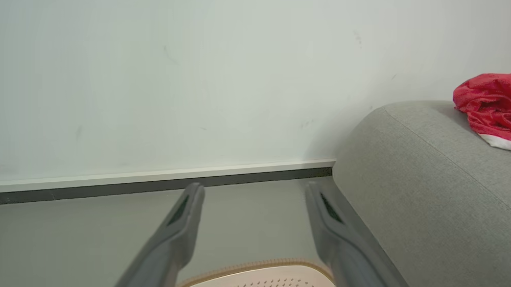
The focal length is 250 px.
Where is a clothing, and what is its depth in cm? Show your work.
Position in the image: (494, 97)
Edge pixels: (492, 145), (510, 73)
Apparent size = sqrt((510 - 492)^2 + (145 - 73)^2) = 74 px
True size: about 12.9 cm
Distance = focal length * true size / apparent size = 250 * 12.9 / 74 = 43.6 cm
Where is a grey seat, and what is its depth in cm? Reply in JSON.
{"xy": [462, 203], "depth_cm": 38.5}
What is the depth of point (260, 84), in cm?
60.0
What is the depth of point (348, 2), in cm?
52.7
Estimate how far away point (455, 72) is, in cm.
72.7
